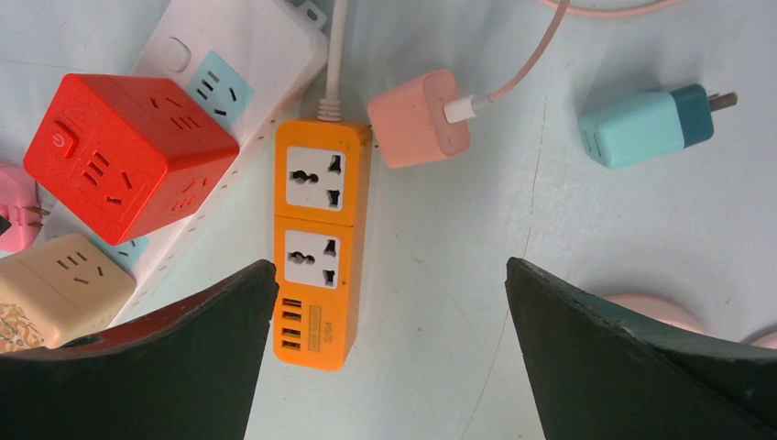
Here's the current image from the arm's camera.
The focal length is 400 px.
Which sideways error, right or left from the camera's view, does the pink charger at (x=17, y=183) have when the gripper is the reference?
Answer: left
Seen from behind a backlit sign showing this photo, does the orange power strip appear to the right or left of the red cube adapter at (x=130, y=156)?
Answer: left
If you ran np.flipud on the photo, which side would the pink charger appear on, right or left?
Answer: left
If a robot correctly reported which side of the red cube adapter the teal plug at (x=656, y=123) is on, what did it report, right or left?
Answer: right
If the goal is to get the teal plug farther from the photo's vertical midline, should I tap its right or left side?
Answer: left
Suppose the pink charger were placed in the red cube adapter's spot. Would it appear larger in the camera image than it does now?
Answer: yes
